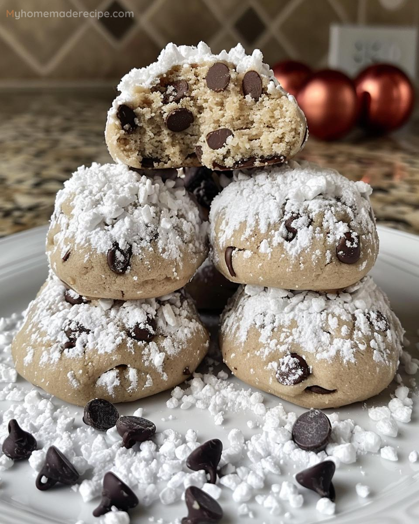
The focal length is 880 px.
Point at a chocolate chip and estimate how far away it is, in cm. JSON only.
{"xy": [311, 430], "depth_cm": 19.3}
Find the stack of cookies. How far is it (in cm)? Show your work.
Position in the image: (250, 244)
Opposite edges: (59, 191), (400, 325)
Size in the image = sqrt((400 - 59)^2 + (325 - 191)^2) = 366 px
Actual size ≈ 8.6 cm
Distance from the camera = focal length * actual size / size in the image = 880 * 8.6 / 366 = 20.7 cm
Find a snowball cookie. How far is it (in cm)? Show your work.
Position in the image: (204, 112)
Opposite edges: (108, 112), (301, 111)
Size in the image = sqrt((301 - 108)^2 + (112 - 111)^2) = 193 px
Actual size ≈ 4.6 cm
Distance from the camera = focal length * actual size / size in the image = 880 * 4.6 / 193 = 21.0 cm
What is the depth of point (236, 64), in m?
0.21
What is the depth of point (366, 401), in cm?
20.9
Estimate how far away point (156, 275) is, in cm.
20.4
